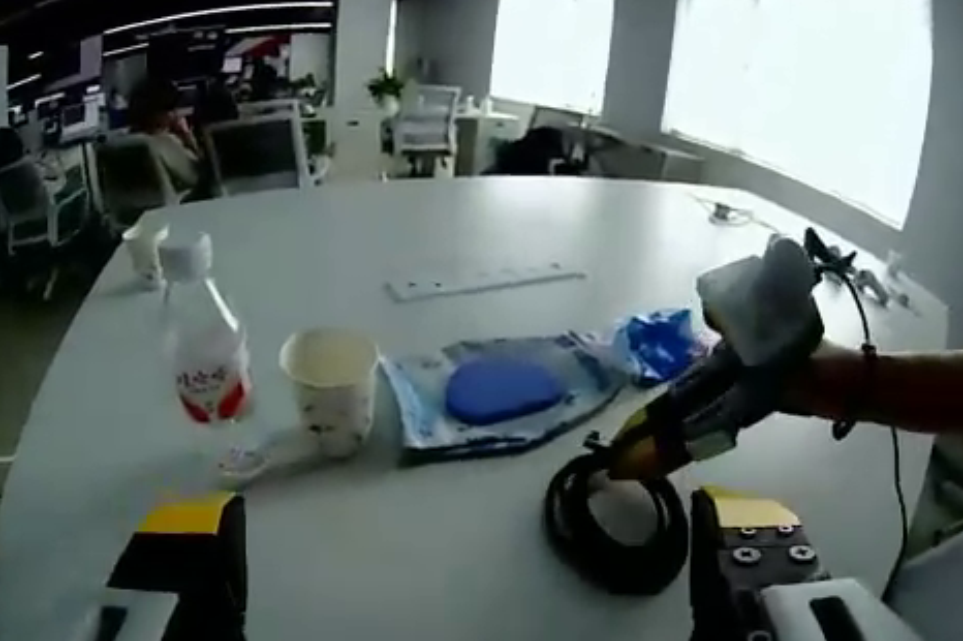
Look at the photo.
1. For an observer way out past the paper cup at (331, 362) and the white power strip, facing the camera, which would be the background object, the paper cup or the white power strip?
the paper cup
2. If every pixel's y is replaced by the image height minus y, which side of the bottle at (201, 329) does the white power strip land on, right or left?
right
3. If you ran a tape measure from the lens to each object, which of the paper cup or the white power strip would give the larger reading?
the white power strip
4. If this shot were displayed unmirrored, unlike a selfie preview, is the bottle at (201, 329) on the left or right of the white power strip?
left
